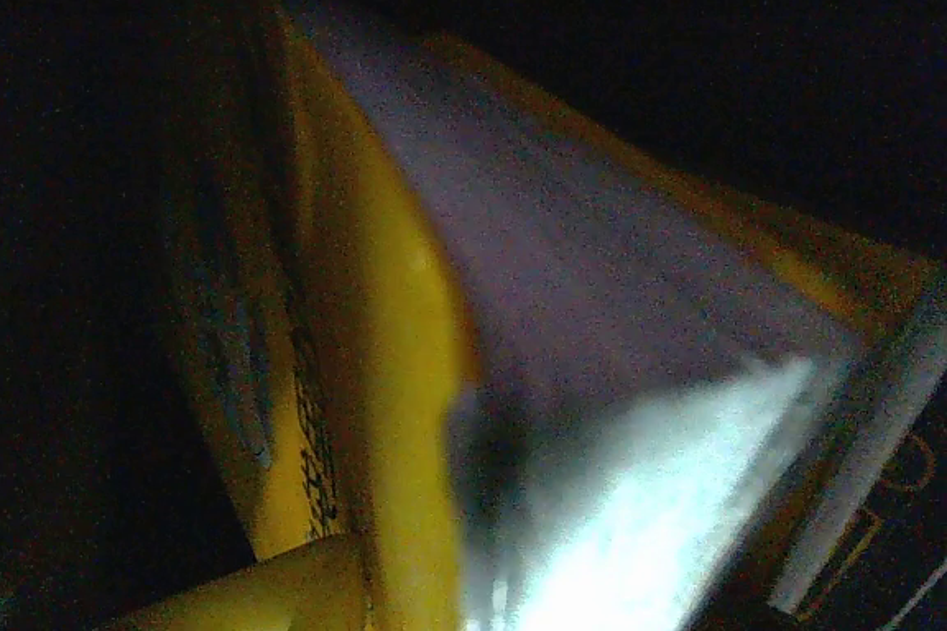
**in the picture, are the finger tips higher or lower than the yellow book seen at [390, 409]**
lower

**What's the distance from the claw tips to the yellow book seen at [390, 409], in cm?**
3.9 centimeters

